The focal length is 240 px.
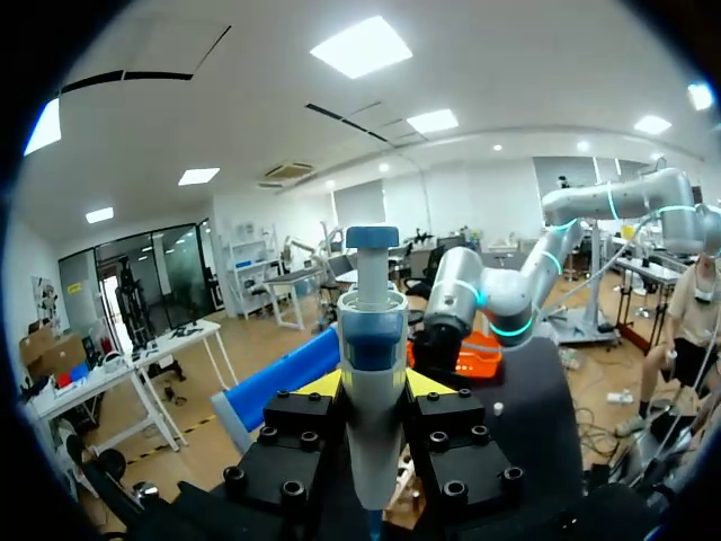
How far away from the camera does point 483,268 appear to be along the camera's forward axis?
469 mm

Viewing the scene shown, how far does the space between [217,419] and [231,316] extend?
3.491m

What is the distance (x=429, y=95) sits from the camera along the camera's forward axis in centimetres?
195.9

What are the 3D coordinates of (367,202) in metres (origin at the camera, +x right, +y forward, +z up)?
(-0.103, 5.942, 2.033)

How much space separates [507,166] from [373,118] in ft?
11.145

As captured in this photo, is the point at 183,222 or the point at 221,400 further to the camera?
the point at 183,222

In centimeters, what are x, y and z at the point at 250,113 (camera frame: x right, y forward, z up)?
(-121.1, 172.4, 168.0)

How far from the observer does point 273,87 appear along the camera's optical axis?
1.420 metres

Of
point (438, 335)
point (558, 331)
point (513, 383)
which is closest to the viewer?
point (438, 335)

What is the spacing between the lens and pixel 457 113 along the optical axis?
240.2 cm

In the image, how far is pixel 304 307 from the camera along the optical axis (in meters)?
4.369

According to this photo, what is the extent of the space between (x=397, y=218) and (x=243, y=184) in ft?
11.873

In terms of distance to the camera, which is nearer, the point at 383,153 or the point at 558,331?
the point at 558,331

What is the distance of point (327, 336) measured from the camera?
45.8cm

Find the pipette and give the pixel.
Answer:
(371, 395)

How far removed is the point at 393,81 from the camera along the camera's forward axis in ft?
5.475

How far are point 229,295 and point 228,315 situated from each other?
18.48 inches

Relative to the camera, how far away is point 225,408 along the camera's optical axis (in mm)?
250
